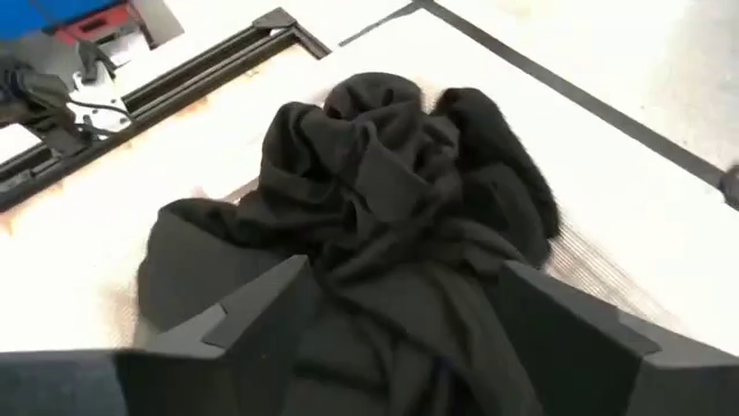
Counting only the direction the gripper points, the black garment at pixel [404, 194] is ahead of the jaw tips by 9.8 centimeters.
